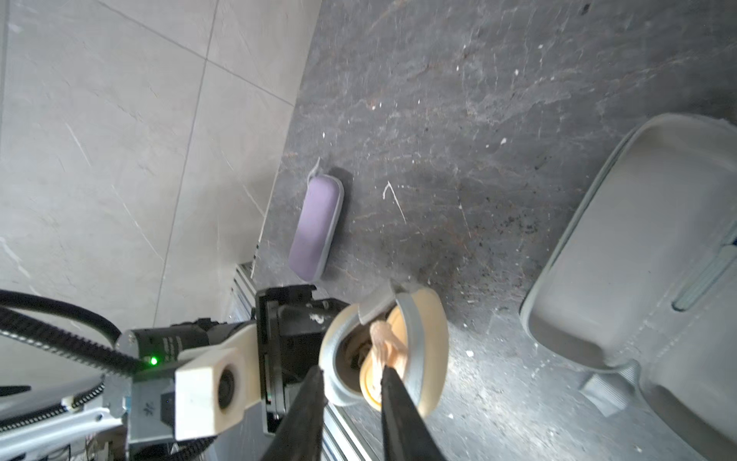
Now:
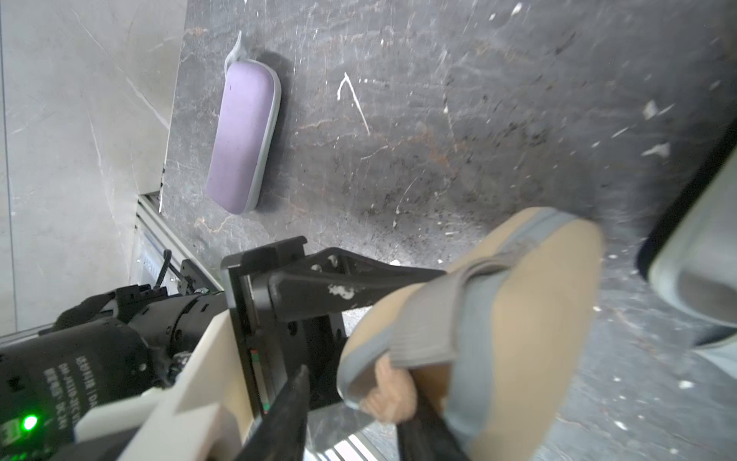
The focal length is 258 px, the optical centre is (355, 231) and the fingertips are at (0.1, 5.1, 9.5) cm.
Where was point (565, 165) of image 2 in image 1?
[554, 249]
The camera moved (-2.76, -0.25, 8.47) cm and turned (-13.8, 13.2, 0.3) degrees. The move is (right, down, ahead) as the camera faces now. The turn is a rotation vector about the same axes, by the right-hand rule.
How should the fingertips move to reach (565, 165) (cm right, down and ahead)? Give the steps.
In image 1: (554, 249)
Lens distortion: small
Corrected for the turn = (554, 249) rotated by (13.8, -13.2, -0.3) degrees = (474, 187)
Shift in x = 474 - 565 = -91 px
Pixels from centre = 474 - 355 = 119 px
Depth = (focal length * move right - pixels from centre * move ahead) / shift = (258 * (-2.76) - 119 * 8.47) / (-91) = (-712.08 - 1007.93) / (-91) = -1720.01 / (-91) = 18.9 cm
Right of the camera: about 15.5 cm
Down from the camera: about -4.5 cm
Offset = (right, down, depth) - fingertips = (15.5, -4.5, 18.9) - (0.1, 5.1, 9.5) = (15.4, -9.6, 9.4) cm
Is that point where the fingertips would close? no
